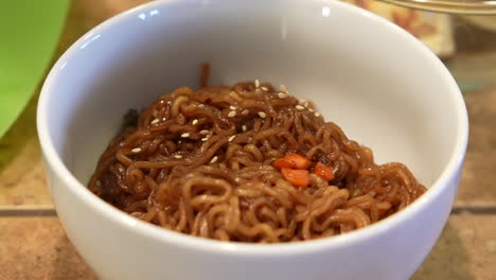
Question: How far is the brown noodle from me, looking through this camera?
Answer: about 31.8 cm

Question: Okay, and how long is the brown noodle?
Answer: about 11.2 cm

